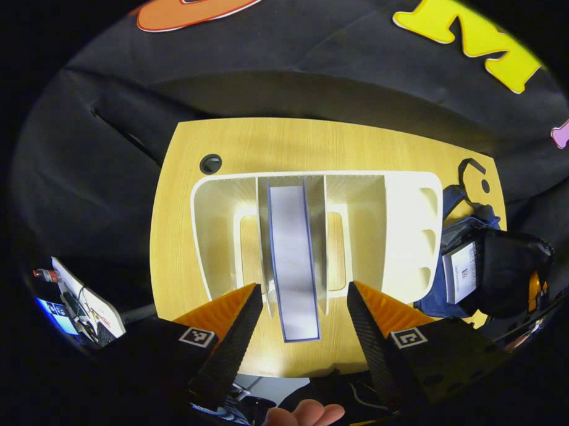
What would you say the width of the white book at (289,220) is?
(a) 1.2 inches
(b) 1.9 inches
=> a
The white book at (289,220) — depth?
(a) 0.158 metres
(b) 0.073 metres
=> a
